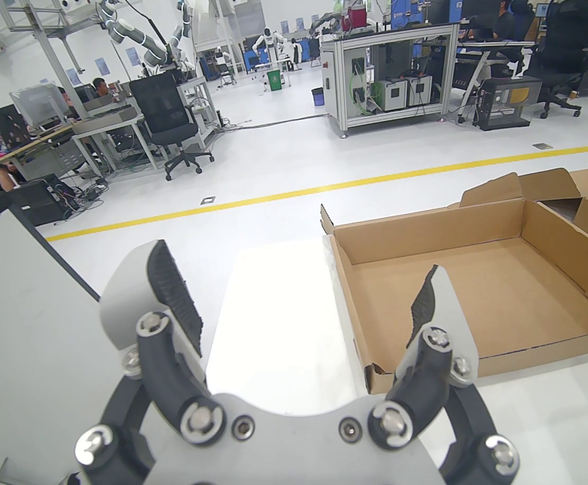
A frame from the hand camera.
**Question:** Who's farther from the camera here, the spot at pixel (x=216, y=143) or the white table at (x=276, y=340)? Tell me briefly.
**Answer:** I'd go with the spot at pixel (x=216, y=143).

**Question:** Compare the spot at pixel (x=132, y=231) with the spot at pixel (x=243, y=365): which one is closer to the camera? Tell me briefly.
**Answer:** Looks like the spot at pixel (x=243, y=365).

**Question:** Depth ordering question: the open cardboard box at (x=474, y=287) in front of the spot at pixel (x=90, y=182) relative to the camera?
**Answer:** Yes

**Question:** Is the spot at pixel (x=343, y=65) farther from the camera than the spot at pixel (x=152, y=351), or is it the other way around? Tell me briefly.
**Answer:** The spot at pixel (x=343, y=65) lies farther out.

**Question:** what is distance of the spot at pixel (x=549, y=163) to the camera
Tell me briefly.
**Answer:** About 1.93 m from the camera.

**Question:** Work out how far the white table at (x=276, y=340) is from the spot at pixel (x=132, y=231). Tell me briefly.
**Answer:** Somewhere around 2.27 m.

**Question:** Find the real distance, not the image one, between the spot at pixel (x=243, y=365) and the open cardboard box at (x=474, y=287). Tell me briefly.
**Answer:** Approximately 0.34 m.

